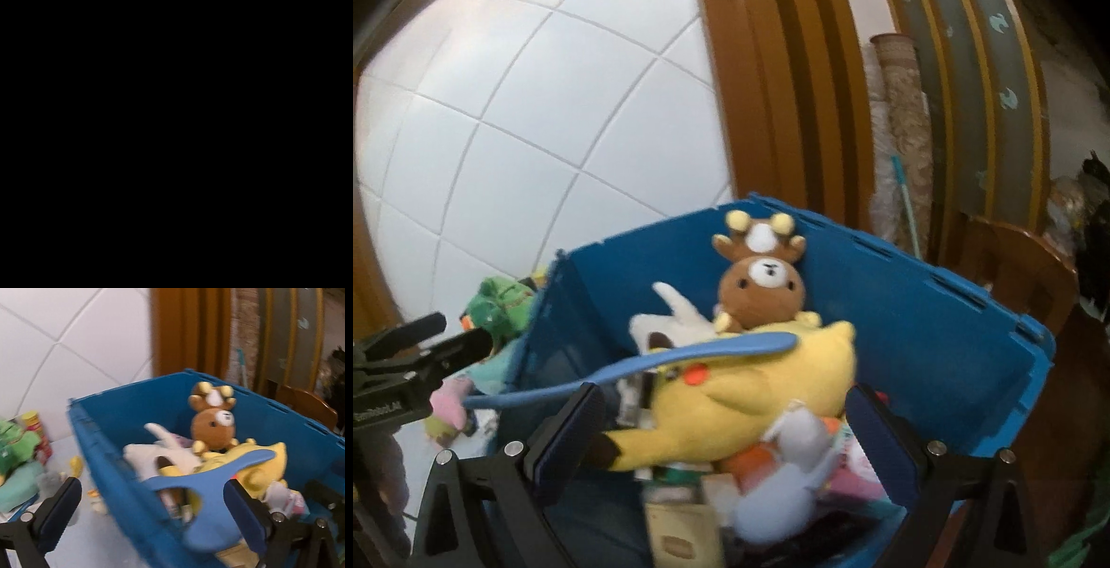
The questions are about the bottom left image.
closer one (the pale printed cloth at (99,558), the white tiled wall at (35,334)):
the pale printed cloth
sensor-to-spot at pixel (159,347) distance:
74.5 cm
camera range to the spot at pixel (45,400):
61.9 cm
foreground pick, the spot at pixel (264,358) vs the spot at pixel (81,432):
the spot at pixel (81,432)
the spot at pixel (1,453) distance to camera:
29.3 cm
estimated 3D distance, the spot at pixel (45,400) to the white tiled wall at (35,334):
29.6 cm
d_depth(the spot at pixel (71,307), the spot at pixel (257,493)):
22.8 cm
